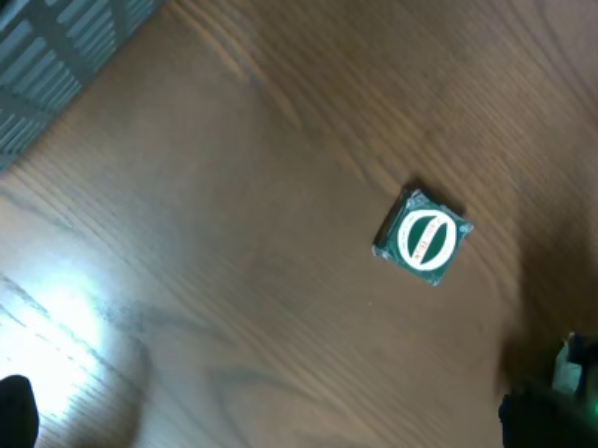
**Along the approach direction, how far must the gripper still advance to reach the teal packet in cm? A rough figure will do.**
approximately 30 centimeters

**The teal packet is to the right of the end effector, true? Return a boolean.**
true

